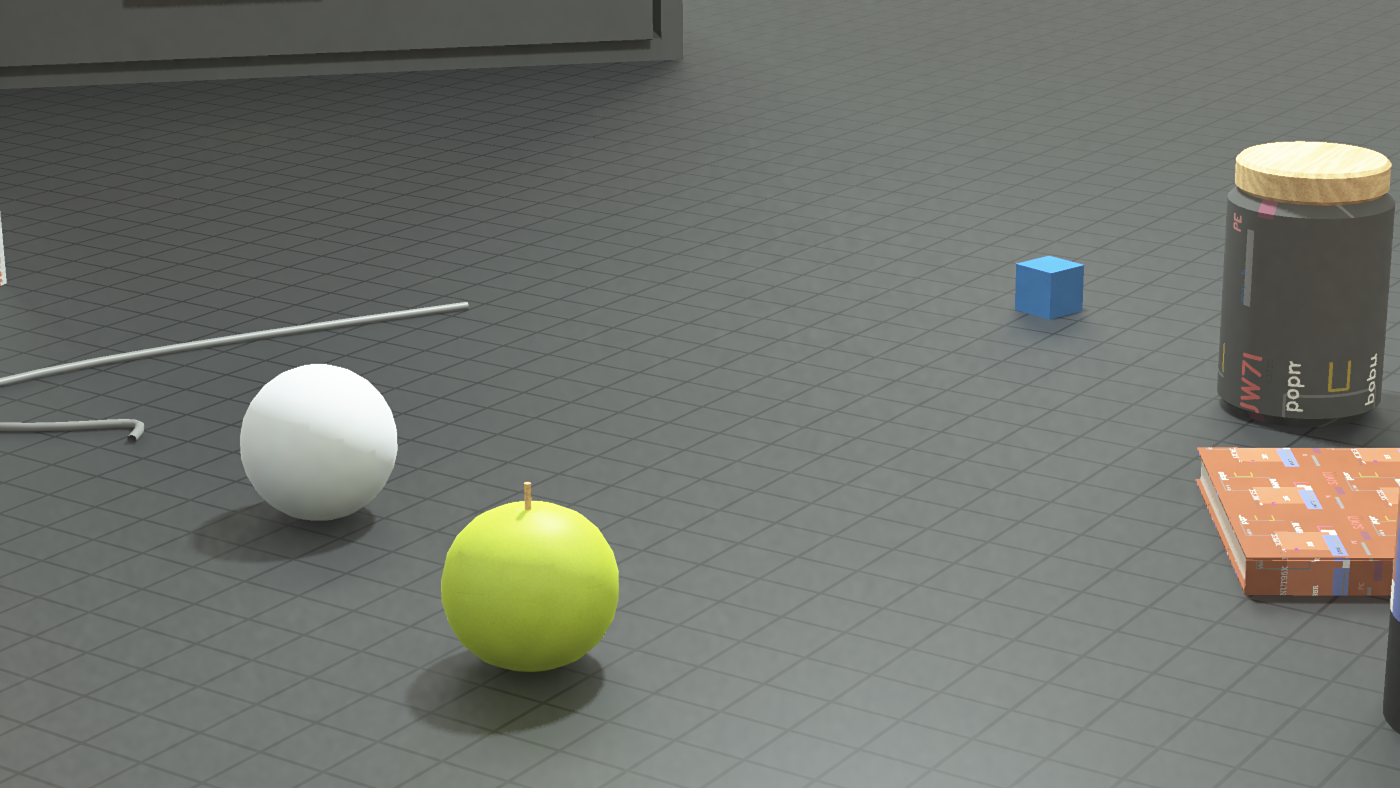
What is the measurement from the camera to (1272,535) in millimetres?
1085

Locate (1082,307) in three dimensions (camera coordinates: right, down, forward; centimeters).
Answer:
(20.7, -4.7, 145.3)

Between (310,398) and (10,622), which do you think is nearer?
(10,622)

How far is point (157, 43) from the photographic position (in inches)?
81.04

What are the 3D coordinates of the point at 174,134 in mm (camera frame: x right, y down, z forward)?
(-371, -183, 1898)

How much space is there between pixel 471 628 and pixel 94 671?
146mm

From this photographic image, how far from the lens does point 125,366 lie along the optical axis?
1.370m

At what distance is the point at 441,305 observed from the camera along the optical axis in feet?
4.782

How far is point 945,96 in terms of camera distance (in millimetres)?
2005

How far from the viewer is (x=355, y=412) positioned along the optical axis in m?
1.125

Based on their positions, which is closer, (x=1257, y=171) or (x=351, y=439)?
(x=351, y=439)

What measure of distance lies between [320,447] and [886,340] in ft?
1.271

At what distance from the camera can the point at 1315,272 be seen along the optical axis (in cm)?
123.5

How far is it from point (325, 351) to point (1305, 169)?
504mm

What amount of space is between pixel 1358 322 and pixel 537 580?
1.540 feet

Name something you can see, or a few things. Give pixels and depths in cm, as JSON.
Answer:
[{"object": "block", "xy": [1049, 287], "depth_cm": 143.4}]

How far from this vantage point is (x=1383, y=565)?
41.76 inches

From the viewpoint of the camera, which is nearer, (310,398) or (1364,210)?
(310,398)
